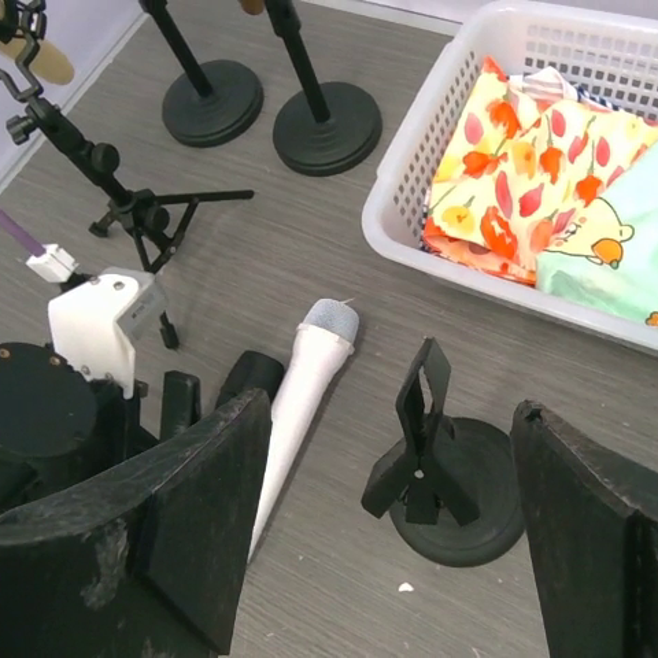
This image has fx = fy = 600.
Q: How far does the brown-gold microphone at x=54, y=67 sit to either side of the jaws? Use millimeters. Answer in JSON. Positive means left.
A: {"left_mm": 247}
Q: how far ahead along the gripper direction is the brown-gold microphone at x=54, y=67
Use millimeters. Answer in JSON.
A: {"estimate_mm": 342}
